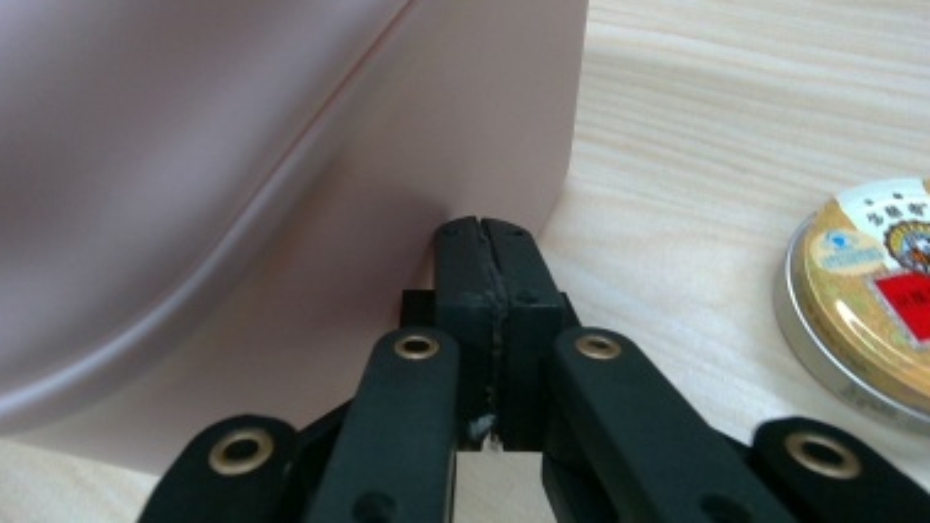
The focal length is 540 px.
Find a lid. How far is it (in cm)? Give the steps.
Pixel: (862, 288)
Opposite edges: (863, 185), (863, 408)
Span in pixels = 408 - 185 = 223 px
Real span: about 6.3 cm
Distance from the camera = focal length * real span / span in pixels = 540 * 6.3 / 223 = 15.3 cm
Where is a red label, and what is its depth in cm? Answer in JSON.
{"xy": [918, 295], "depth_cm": 13.7}
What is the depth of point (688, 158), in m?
0.20
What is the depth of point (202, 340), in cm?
6.9
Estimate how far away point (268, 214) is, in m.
0.07
